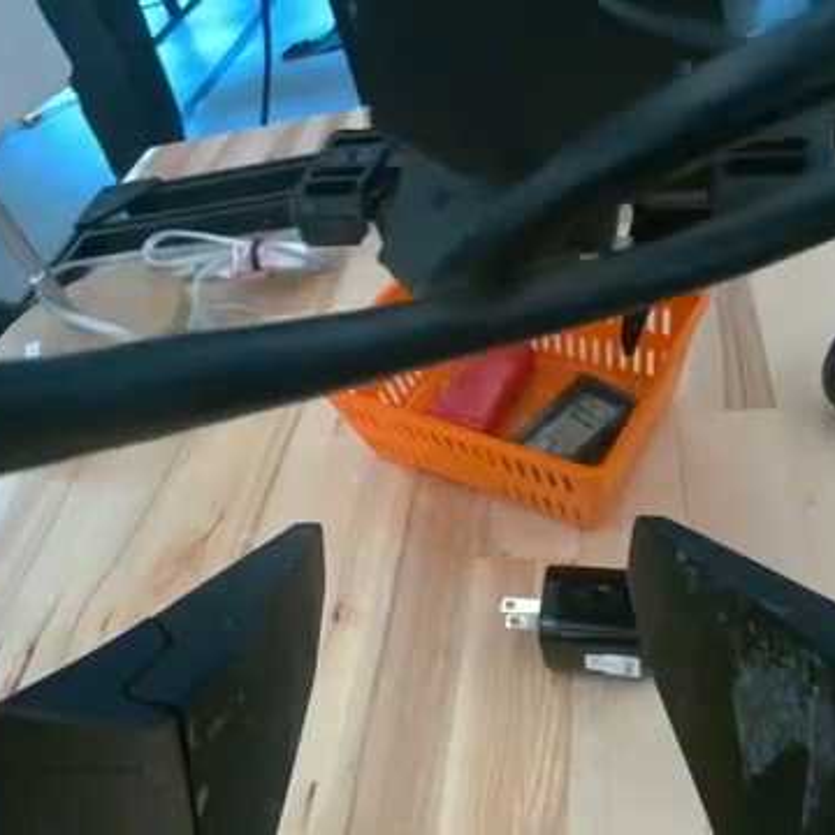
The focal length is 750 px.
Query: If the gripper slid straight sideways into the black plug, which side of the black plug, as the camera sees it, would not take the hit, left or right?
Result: right
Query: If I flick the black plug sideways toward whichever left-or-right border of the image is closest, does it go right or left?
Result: right
